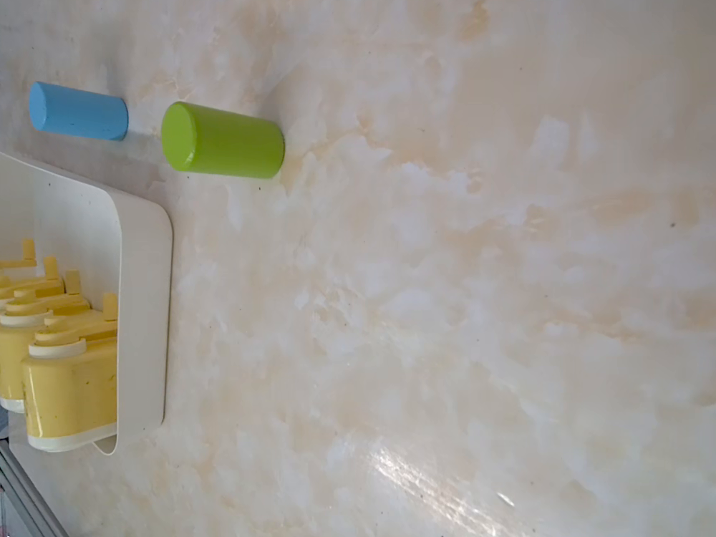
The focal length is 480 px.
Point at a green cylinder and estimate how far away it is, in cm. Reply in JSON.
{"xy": [213, 142], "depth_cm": 22.7}
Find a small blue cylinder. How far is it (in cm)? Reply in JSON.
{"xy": [64, 109], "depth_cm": 32.4}
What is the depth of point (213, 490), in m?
0.349
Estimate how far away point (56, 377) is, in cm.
31.5
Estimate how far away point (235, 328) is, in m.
0.309
